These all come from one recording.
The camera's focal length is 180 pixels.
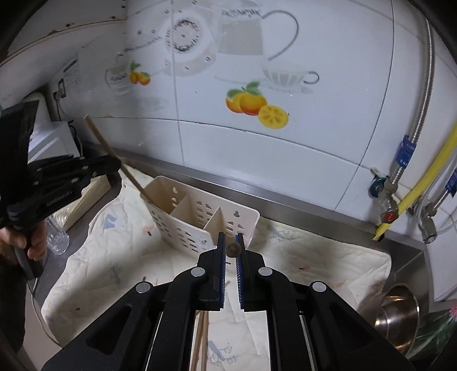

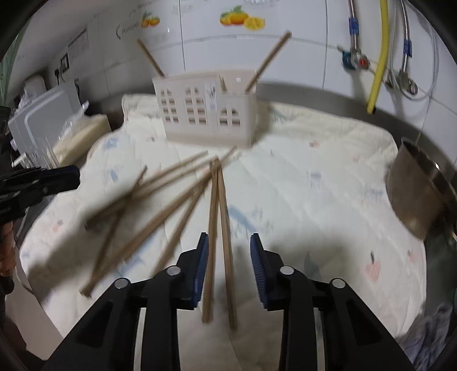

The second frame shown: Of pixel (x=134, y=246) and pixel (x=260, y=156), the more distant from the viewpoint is pixel (x=260, y=156).
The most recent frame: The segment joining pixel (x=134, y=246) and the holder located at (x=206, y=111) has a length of twenty-four centimetres.
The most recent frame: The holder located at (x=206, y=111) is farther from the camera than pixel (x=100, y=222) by seven centimetres.
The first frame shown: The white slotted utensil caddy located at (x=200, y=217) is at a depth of thirty-three centimetres.
